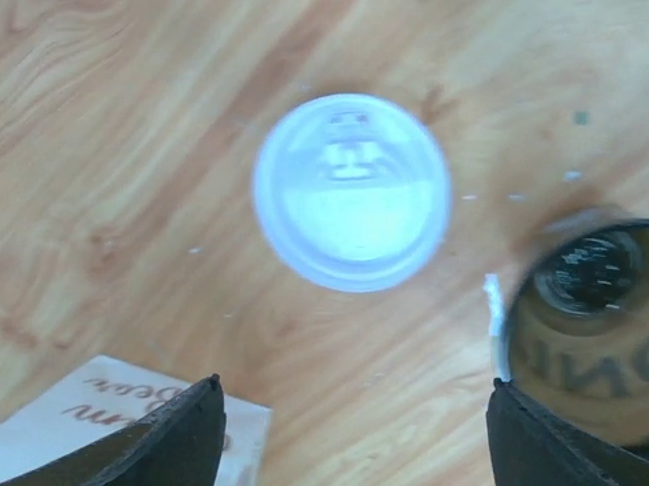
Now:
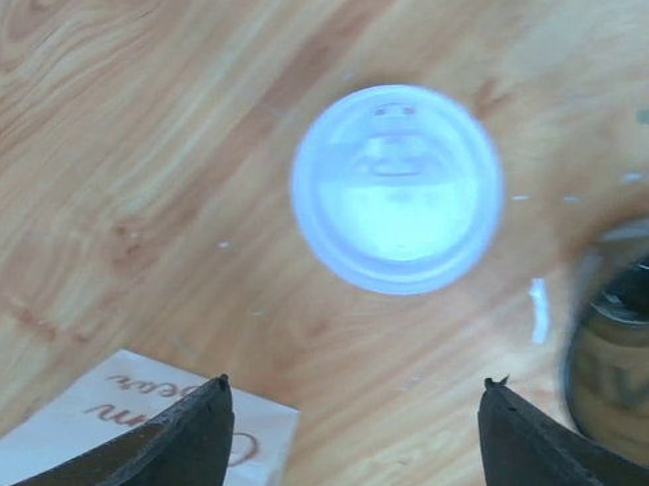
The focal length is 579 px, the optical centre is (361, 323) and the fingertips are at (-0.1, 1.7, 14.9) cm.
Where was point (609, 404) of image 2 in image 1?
[555, 387]
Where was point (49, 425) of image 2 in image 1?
[27, 426]
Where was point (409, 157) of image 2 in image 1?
[364, 162]
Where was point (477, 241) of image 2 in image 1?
[432, 239]
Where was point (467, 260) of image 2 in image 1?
[423, 257]
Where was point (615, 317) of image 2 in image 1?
[563, 308]
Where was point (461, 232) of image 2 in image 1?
[416, 231]
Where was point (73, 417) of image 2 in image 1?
[50, 418]
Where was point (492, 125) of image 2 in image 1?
[440, 130]
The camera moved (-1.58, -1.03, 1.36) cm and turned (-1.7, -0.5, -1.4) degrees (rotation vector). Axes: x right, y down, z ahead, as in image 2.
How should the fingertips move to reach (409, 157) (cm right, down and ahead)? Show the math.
In image 1: (364, 162)
Lens distortion: small
Without the rotation = (364, 162) rotated by (1.7, 0.5, 1.4) degrees = (373, 143)
Shift in x = 373 - 409 = -36 px
Pixels from centre = 373 - 361 = 12 px
Depth = (focal length * move right - pixels from centre * move ahead) / shift = (579 * (-1.58) - 12 * 1.36) / (-36) = (-914.82 - 16.32) / (-36) = -931.14 / (-36) = 25.9 cm
Right of the camera = (x - centre x) * depth / focal length = (409 - 361) * 25.9 / 579 = 2.1 cm
Down from the camera = (y - centre y) * depth / focal length = (157 - 323) * 25.9 / 579 = -7.4 cm
Offset = (right, down, depth) - fingertips = (2.1, -7.4, 25.9) - (-0.1, 1.7, 14.9) = (2.2, -9.1, 11.0) cm
Between the fingers? no
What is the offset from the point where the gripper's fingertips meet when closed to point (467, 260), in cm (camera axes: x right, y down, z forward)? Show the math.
In image 1: (423, 257)
Lens distortion: small
Without the rotation = (423, 257) rotated by (1.7, 0.5, 1.4) degrees = (430, 241)
Shift in x = 430 - 467 = -37 px
Pixels from centre = 430 - 361 = 69 px
Depth = (focal length * move right - pixels from centre * move ahead) / shift = (579 * (-1.58) - 69 * 1.36) / (-37) = (-914.82 - 93.84) / (-37) = -1008.66 / (-37) = 27.3 cm
Right of the camera = (x - centre x) * depth / focal length = (467 - 361) * 27.3 / 579 = 5.0 cm
Down from the camera = (y - centre y) * depth / focal length = (260 - 323) * 27.3 / 579 = -3.0 cm
Offset = (right, down, depth) - fingertips = (5.0, -3.0, 27.3) - (-0.1, 1.7, 14.9) = (5.1, -4.7, 12.4) cm
Between the fingers? no
